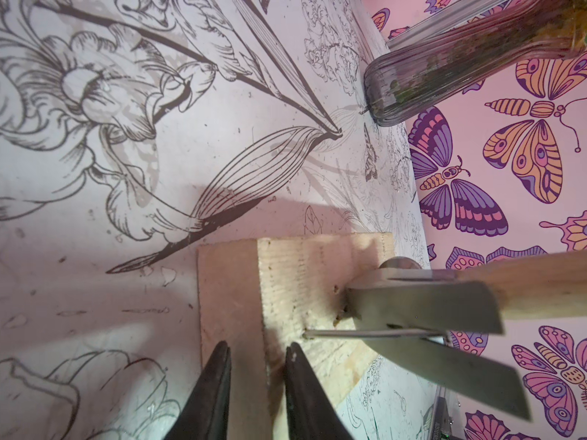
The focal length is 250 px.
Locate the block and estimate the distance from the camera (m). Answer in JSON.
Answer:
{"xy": [299, 267], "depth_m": 0.115}

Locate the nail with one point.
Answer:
(357, 334)

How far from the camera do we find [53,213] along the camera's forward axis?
7.2 centimetres

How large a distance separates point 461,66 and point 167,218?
0.427 meters

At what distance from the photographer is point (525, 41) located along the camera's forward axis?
1.087 ft

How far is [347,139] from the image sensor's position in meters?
0.314

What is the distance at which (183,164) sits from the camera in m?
0.116

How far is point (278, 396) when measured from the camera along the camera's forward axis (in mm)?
92

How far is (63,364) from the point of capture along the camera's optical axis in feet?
0.229

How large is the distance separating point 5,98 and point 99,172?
0.032 meters

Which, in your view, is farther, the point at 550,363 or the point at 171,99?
the point at 550,363

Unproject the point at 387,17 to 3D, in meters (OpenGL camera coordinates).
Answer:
(0.215, 0.445, -0.608)

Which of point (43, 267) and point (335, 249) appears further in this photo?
point (335, 249)

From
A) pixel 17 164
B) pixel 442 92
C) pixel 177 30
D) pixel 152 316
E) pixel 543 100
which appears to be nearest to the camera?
pixel 17 164

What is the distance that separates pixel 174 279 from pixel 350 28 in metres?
0.448

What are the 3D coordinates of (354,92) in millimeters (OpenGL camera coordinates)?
(83, 170, -365)

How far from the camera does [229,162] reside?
14.2 cm

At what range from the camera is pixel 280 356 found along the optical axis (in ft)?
0.313

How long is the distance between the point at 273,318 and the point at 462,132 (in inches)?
29.24
